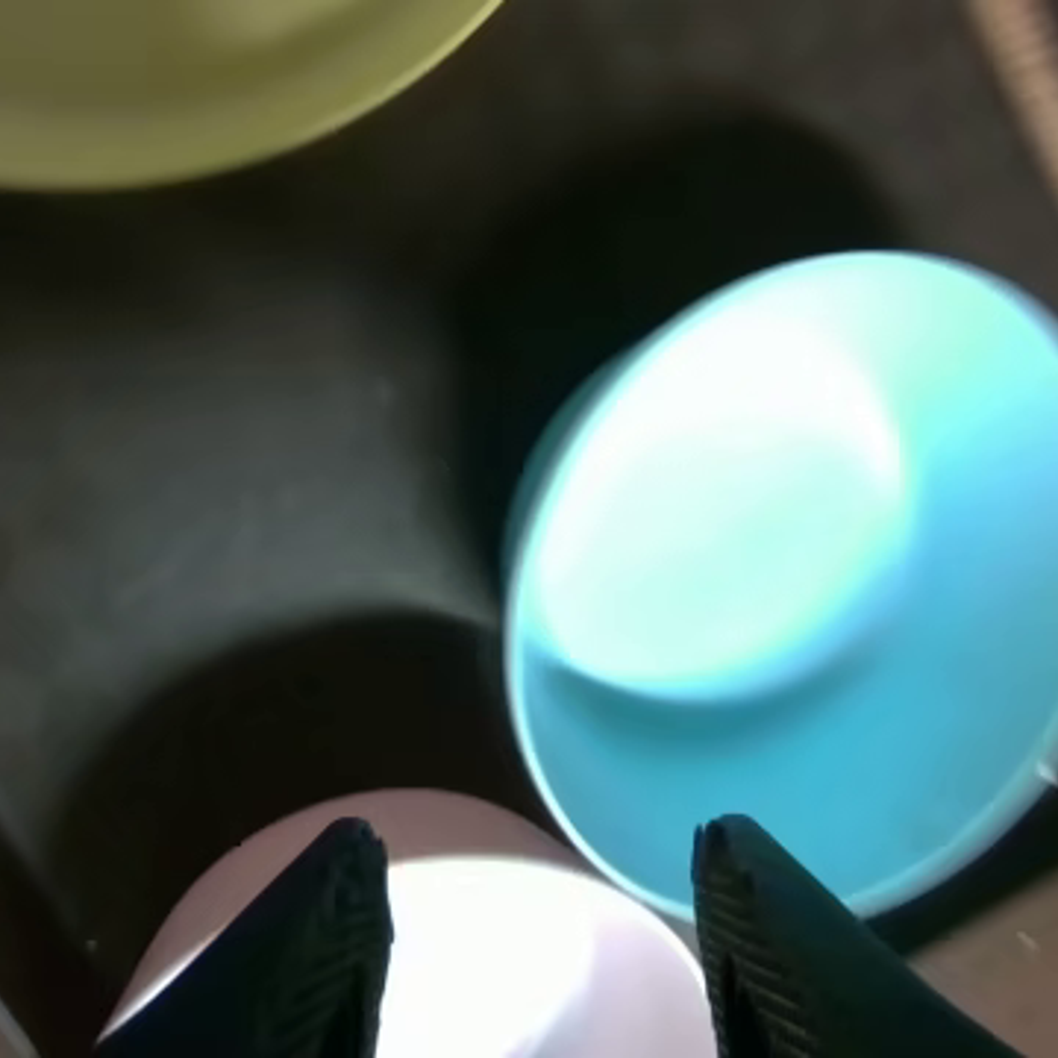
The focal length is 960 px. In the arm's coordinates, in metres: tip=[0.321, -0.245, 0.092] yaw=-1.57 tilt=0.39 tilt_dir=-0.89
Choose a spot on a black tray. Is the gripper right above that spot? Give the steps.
Black tray: at (69, 451)
Going straight down, the gripper lands at: (374, 601)
Gap right in the image ≈ -0.052 m
Gap up in the image ≈ 0.030 m
Image right, in the arm's axes = (cos(yaw), sin(yaw)) = (cos(-1.57), sin(-1.57)) = (0.001, -1.000)
Image up, in the arm's axes = (-sin(yaw), cos(yaw)) = (1.000, 0.001)
Move = gap right × image right + gap up × image up = -0.052 × (0.001, -1.000) + 0.030 × (1.000, 0.001) = (0.030, 0.052) m
Goal = tip + move = (0.321, -0.245) + (0.030, 0.052) = (0.351, -0.193) m
Distance to move = √(0.030² + 0.052²) = 0.060 m
Lined up (within 0.02 m)? 0.060 ≥ 0.02, so no
